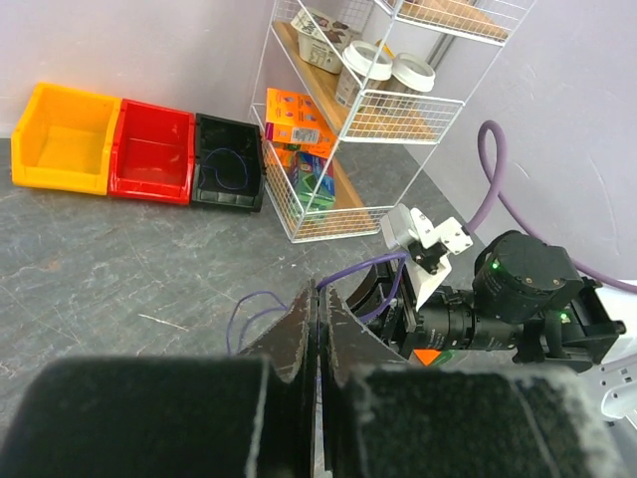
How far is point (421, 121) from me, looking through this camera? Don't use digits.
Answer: twenty-five inches
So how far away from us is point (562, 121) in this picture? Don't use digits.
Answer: thirty-one inches
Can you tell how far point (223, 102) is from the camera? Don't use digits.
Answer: thirty-two inches
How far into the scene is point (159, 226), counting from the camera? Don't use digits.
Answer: twenty-five inches
